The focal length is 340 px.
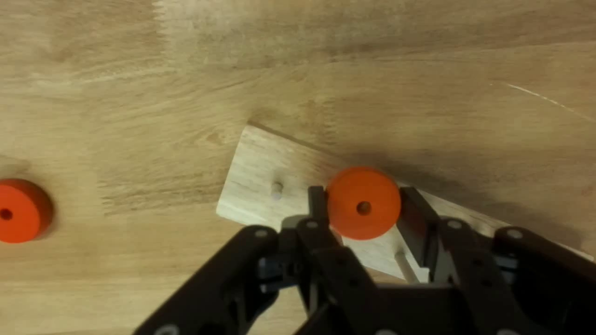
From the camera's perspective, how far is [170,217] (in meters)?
0.201

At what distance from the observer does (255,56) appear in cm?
17.6

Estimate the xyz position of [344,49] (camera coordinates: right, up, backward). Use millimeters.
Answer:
(23, 62, -176)

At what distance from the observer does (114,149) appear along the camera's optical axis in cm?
18.9

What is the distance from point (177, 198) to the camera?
198 millimetres

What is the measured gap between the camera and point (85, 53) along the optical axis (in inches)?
6.88

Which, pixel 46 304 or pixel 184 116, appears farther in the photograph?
pixel 46 304

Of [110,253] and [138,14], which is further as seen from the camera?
[110,253]

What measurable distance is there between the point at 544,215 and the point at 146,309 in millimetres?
253

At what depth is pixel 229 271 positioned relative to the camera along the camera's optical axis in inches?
3.86

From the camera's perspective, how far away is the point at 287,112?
7.28 inches

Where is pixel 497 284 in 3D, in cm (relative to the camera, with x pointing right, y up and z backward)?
(5.1, -2.9, -8.8)

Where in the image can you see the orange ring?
[350, 203]

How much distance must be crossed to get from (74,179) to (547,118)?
26.5 cm

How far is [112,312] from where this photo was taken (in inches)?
8.64

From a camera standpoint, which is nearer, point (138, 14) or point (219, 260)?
point (219, 260)

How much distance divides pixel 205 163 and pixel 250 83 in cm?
5.1

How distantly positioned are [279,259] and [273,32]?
0.379ft
